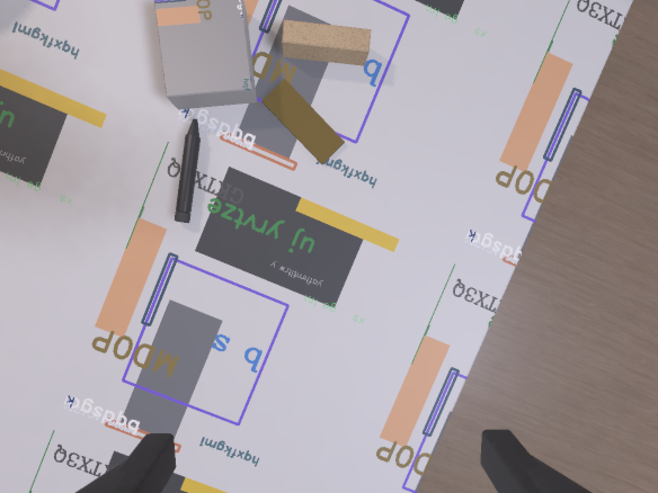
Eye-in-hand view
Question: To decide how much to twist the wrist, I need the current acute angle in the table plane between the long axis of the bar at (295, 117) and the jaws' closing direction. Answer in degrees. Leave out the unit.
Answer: 46

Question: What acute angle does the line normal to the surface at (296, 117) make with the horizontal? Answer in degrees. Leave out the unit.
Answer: 90

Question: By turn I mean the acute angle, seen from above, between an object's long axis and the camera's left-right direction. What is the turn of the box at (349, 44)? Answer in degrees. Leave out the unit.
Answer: 5

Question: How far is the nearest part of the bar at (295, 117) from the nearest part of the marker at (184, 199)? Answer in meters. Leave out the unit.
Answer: 0.053

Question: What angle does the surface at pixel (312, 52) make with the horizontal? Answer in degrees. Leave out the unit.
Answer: 90

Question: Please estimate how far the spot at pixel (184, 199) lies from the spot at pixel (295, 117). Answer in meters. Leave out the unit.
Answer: 0.113

